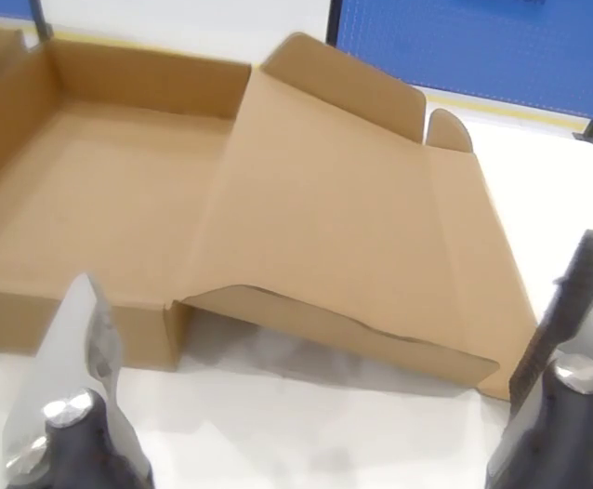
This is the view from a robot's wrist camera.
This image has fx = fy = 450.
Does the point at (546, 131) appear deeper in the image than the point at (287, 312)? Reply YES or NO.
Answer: YES
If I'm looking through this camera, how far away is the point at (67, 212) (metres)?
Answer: 0.39
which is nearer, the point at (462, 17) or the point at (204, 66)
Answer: point at (204, 66)
